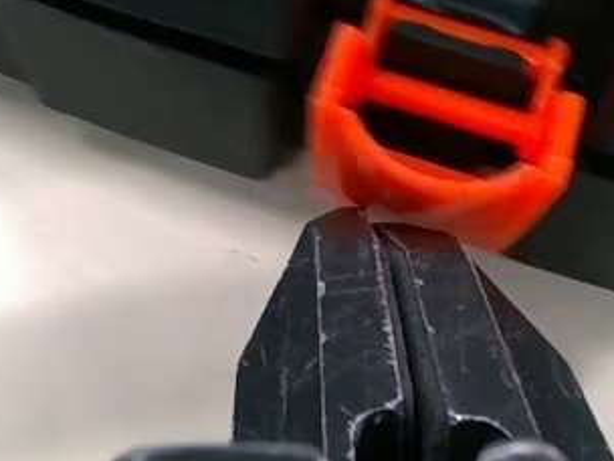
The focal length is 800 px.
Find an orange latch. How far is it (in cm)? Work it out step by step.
Pixel: (483, 205)
Endpoints: (316, 81), (573, 159)
Apparent size = √((573 - 316)² + (159 - 81)²) = 269 px
Real size ≈ 2.7 cm
Depth = focal length · real size / apparent size = 800 · 2.7 / 269 = 8.0 cm
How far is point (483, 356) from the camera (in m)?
0.067
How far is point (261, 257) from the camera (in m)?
0.119
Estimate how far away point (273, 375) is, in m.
0.066
